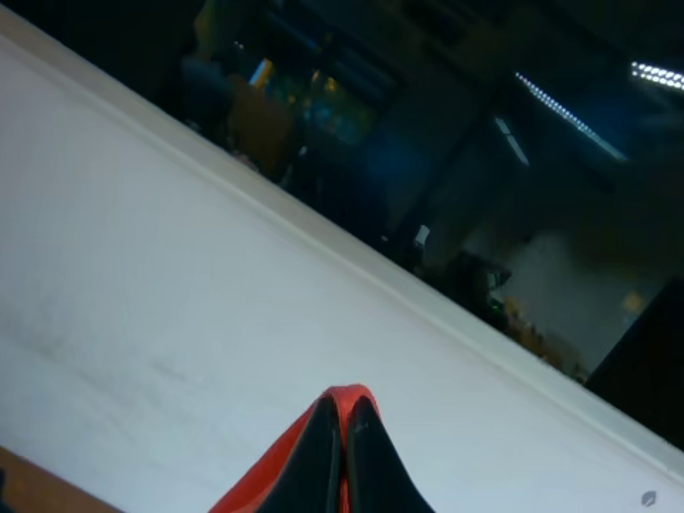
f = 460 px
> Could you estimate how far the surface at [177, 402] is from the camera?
Approximately 488 millimetres.
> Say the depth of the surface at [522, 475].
505 millimetres from the camera.
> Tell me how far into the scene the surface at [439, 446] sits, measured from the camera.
The surface at [439, 446] sits about 498 millimetres away.
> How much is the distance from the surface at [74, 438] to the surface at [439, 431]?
~391 millimetres
